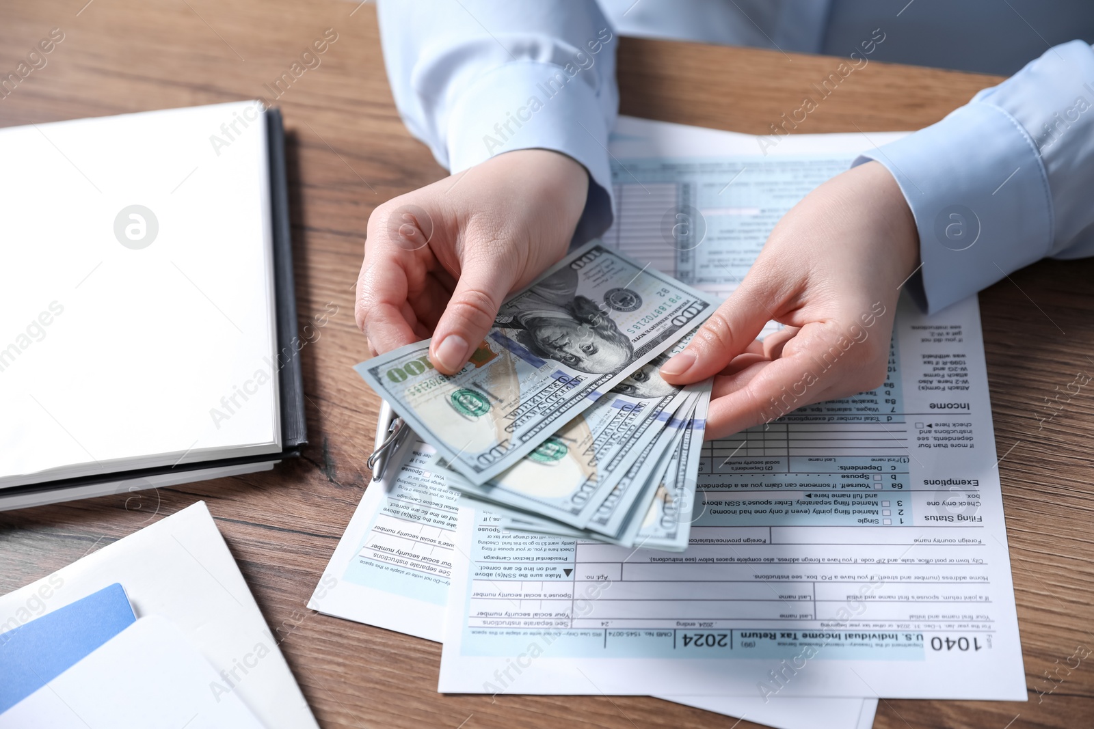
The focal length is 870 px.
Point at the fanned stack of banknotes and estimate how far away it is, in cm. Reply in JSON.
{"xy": [569, 404], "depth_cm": 35.0}
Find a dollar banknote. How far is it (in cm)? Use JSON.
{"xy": [539, 359], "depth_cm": 36.6}
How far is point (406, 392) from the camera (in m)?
0.340
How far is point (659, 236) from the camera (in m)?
0.436
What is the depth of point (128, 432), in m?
0.366
